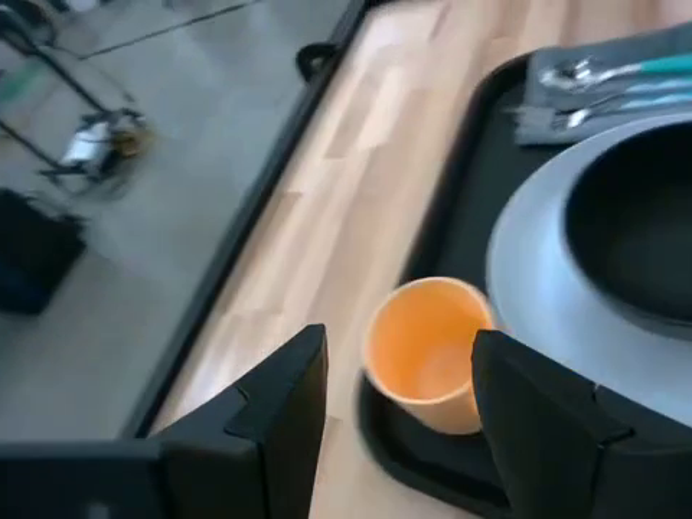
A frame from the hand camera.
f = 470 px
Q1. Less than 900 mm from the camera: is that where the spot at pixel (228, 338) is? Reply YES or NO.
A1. YES

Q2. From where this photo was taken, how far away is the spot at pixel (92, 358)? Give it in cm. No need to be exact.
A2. Roughly 207 cm.

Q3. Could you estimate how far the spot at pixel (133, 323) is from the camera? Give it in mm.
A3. 2090 mm from the camera.

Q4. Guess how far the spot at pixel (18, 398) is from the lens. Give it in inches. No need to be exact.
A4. 84 in from the camera.

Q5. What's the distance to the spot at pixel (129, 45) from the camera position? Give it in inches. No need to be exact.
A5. The depth is 168 in.

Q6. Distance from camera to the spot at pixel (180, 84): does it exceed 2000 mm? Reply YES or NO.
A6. YES

